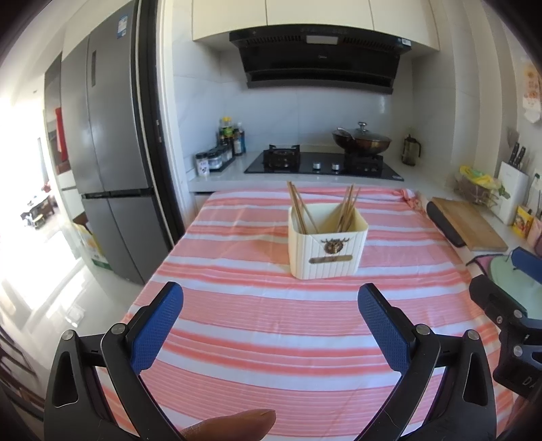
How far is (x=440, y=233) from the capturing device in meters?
0.532

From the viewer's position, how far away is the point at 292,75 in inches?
38.20

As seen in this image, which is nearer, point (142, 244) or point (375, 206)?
point (375, 206)

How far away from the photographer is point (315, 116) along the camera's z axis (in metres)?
1.162

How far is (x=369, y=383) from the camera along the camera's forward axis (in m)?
0.233

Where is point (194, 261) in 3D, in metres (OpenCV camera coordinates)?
(-0.195, 0.097, 0.515)

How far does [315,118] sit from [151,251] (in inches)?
50.88

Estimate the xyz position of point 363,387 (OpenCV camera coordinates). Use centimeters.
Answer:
(14.9, 25.7, 22.9)

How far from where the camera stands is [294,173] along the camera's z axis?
0.895m

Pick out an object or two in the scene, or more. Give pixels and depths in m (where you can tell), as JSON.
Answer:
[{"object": "cream ribbed utensil holder", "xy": [328, 245], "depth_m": 0.398}, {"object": "fridge", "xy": [108, 153], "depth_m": 0.809}, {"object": "gas hob", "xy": [322, 165], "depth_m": 0.992}, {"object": "lidded wok", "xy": [361, 139], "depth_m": 0.824}, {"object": "wooden cutting board", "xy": [467, 224]}, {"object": "pink striped cloth", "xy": [271, 322], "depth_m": 0.361}]

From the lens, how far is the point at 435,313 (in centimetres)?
31.4

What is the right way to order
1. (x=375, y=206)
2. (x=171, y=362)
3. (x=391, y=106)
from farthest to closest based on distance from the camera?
1. (x=391, y=106)
2. (x=375, y=206)
3. (x=171, y=362)

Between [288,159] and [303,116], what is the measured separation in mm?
395

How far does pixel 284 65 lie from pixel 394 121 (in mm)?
768

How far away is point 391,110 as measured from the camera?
3.361 feet

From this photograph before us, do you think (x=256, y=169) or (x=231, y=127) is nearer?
(x=256, y=169)

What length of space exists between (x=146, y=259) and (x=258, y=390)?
119.3 centimetres

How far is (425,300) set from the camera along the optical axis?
350mm
